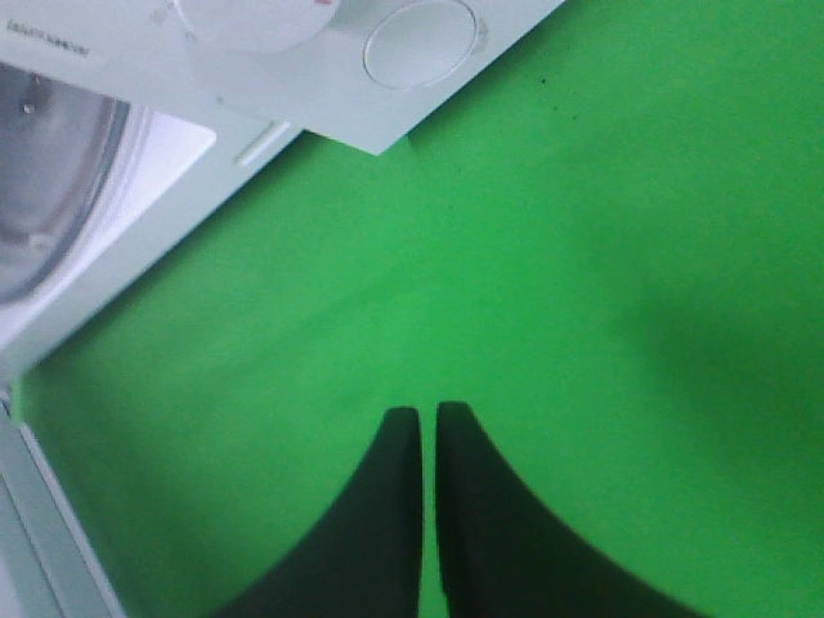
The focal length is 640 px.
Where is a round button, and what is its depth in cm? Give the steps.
Location: (419, 41)
Endpoints: (366, 44), (474, 44)
Size in pixels = 474 - 366 = 108 px
Physical size ≈ 3.2 cm
Depth = focal length * physical size / size in pixels = 640 * 3.2 / 108 = 19.0 cm
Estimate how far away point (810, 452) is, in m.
0.158
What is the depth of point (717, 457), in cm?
17.0
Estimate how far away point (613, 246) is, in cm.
19.4
